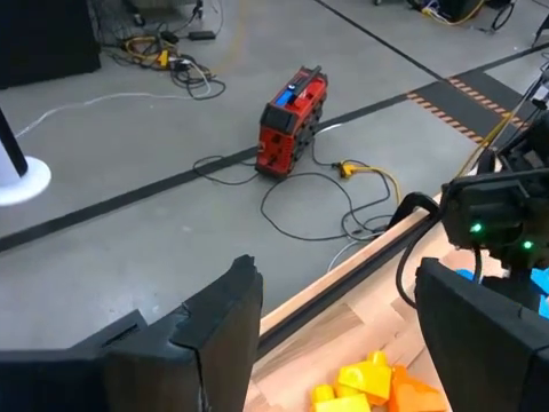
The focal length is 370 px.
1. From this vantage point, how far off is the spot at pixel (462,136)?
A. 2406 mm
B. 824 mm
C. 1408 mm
A.
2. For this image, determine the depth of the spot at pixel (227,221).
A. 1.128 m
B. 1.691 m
B.
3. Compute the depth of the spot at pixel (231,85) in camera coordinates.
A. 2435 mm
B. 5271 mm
A.
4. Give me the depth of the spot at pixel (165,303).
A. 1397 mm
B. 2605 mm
A.
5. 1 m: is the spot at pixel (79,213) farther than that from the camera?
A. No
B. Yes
B.
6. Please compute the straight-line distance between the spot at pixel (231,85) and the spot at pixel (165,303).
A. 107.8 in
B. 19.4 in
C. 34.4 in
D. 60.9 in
D.
